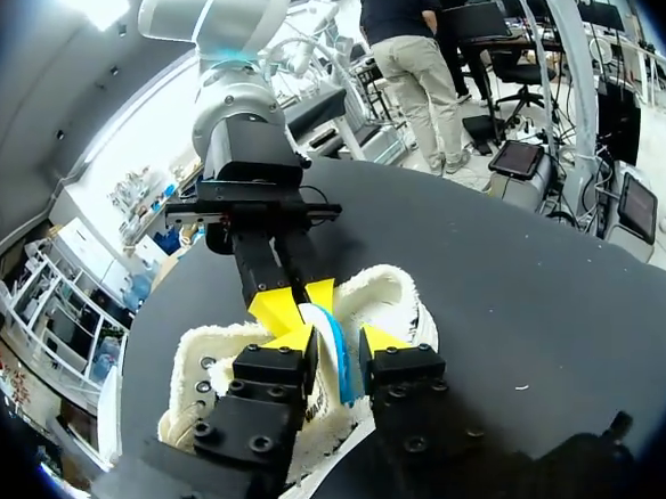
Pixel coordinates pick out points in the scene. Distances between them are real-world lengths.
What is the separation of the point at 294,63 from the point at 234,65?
3.853 ft

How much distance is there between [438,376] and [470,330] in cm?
7.8

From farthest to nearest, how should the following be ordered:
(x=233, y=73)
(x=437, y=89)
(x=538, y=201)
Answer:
(x=437, y=89) > (x=538, y=201) > (x=233, y=73)

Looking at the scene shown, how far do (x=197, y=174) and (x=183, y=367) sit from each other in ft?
14.02

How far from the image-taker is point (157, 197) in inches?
136.89

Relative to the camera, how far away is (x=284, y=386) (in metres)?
0.07

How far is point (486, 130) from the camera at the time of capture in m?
1.40

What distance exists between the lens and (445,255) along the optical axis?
0.18 meters

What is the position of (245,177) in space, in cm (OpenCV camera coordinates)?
(-5.7, -4.6, 14.4)

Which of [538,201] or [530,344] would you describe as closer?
[530,344]

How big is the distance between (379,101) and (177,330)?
8.724 feet

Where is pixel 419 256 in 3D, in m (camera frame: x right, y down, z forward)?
(0.072, 0.007, 0.193)

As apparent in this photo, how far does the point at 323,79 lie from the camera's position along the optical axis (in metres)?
1.55

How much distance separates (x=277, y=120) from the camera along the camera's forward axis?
0.19 metres

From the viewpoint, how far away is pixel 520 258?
0.458ft

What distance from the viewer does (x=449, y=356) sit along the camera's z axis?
12.9 centimetres

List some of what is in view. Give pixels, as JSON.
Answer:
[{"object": "blue insole", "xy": [335, 361]}]

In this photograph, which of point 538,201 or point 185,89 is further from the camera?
point 185,89
